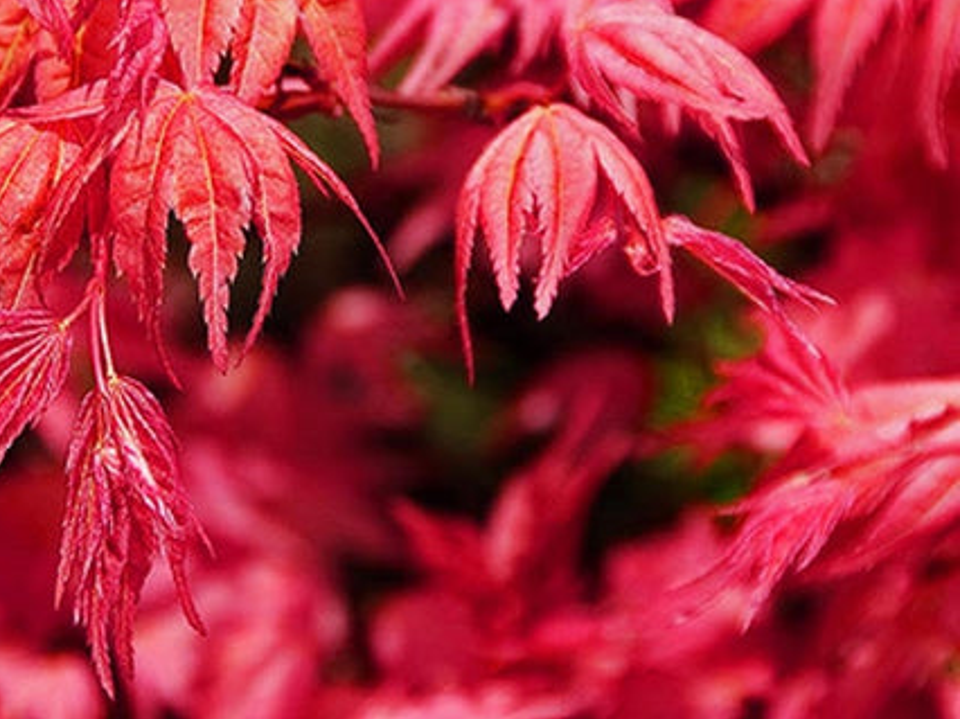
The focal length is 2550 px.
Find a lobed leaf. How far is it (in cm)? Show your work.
Location: (122, 517)
Edges: (111, 695), (129, 379)
Size in the image = sqrt((129 - 111)**2 + (695 - 379)**2) = 317 px
Physical size ~ 4.8 cm
Depth = focal length * physical size / size in the image = 2550 * 4.8 / 317 = 38.6 cm
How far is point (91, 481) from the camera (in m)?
0.389
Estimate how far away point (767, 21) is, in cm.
51.4
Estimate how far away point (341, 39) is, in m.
0.414
